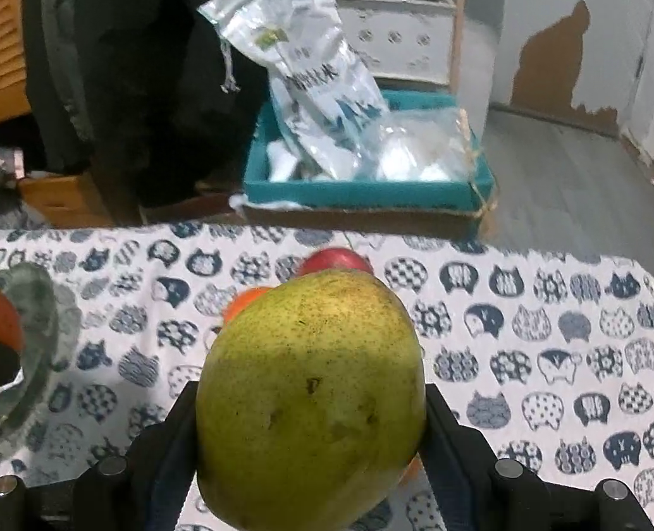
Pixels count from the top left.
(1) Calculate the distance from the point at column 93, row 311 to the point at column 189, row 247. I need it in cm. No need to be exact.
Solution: around 12 cm
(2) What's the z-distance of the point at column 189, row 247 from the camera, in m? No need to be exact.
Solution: around 0.40 m
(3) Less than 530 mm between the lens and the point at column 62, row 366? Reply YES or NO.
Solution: YES
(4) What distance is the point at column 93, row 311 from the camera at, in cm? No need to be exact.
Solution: around 35 cm
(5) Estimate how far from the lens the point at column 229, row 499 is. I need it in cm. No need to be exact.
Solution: around 8 cm
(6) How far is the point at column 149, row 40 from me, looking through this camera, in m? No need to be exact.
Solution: around 0.49 m
